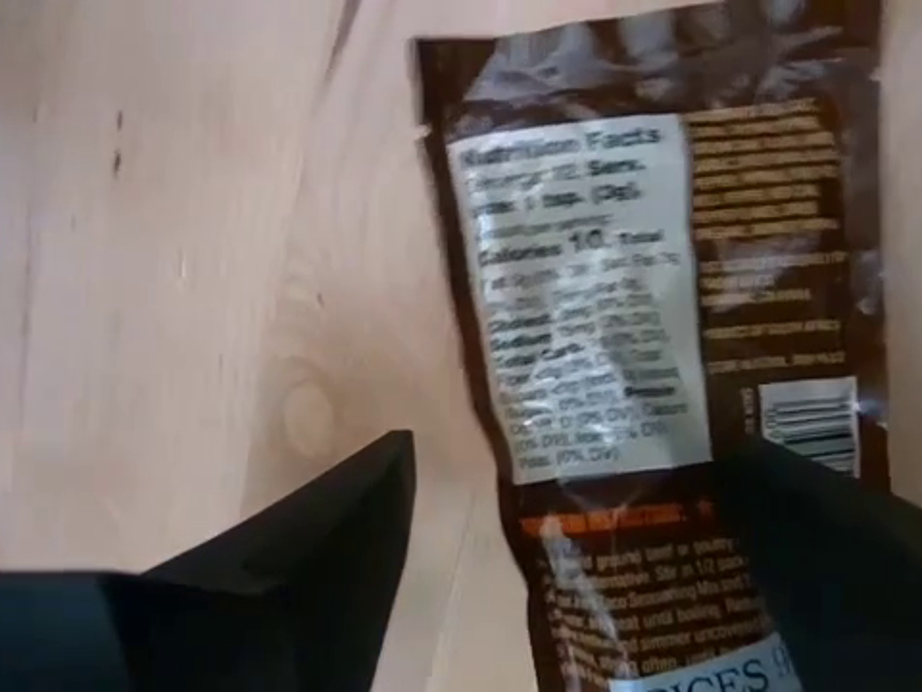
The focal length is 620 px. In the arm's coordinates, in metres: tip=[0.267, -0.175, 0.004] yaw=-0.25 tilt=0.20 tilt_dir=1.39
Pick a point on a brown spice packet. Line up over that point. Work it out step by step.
Brown spice packet: pixel (654, 141)
Where the gripper would land: (556, 459)
Error right in the picture ≈ 0.016 m
Error up in the picture ≈ 0.055 m
Picture right, in the arm's axes = (cos(yaw), sin(yaw)) = (cos(-0.25), sin(-0.25)) = (0.969, -0.247)
Picture up, in the arm's axes = (-sin(yaw), cos(yaw)) = (0.247, 0.969)
Move = error right × picture right + error up × picture up = 0.016 × (0.969, -0.247) + 0.055 × (0.247, 0.969) = (0.029, 0.049) m
New position = tip + move = (0.267, -0.175) + (0.029, 0.049) = (0.296, -0.126) m
Distance to move = √(0.029² + 0.049²) = 0.057 m
Already lined up (within 0.02 m)? 0.057 ≥ 0.02, so no
